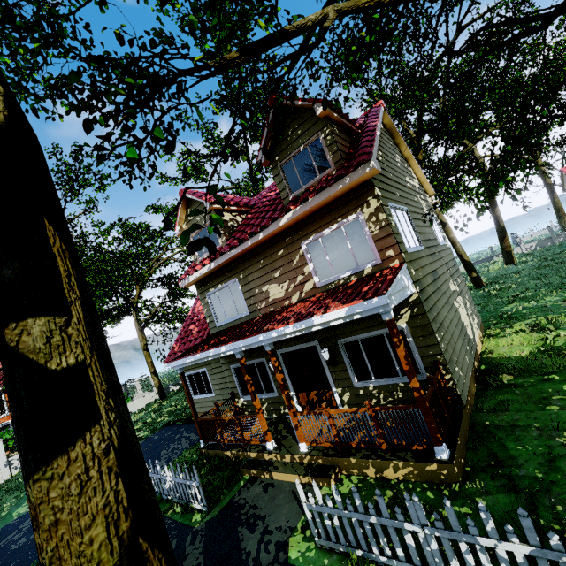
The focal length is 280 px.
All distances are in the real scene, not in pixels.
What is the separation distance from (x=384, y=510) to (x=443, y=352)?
380 cm

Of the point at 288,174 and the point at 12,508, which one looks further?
the point at 12,508

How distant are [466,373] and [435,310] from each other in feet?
6.43

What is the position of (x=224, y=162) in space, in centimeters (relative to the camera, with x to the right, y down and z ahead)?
(-56, -116, 272)

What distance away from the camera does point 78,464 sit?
6.28 ft

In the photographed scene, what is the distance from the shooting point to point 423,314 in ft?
21.7

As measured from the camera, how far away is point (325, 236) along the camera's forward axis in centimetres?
789

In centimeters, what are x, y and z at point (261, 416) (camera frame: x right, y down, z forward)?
(-60, 366, 779)

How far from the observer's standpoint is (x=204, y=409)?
1424 centimetres

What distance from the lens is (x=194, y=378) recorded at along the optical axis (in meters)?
14.5

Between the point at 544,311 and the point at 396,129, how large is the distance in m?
9.78

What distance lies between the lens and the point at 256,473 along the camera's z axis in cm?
736

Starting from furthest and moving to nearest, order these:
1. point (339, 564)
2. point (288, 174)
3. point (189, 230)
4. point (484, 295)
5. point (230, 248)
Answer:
point (484, 295) > point (230, 248) > point (288, 174) > point (339, 564) > point (189, 230)

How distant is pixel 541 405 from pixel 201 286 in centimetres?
1072

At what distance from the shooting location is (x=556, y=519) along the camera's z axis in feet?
12.1

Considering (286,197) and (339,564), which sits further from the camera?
(286,197)

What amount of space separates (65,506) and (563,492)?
240 inches

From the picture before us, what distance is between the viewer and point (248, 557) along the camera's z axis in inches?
199

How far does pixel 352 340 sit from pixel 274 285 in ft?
9.83

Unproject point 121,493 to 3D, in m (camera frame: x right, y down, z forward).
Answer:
(-1.12, 1.47, 1.97)

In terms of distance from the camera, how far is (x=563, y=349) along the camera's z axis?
8.08 m

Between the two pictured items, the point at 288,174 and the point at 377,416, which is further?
the point at 288,174

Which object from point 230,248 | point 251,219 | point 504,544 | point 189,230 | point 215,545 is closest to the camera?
point 189,230
